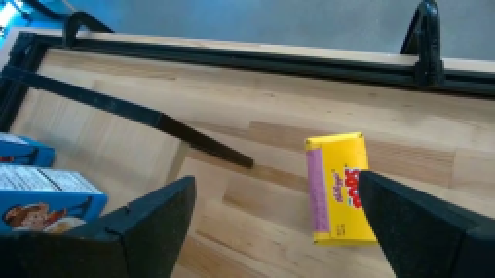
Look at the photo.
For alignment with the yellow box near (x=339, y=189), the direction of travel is right.
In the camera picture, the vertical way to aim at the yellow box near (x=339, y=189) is down.
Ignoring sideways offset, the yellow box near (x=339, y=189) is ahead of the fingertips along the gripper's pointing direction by 4.5 centimeters.
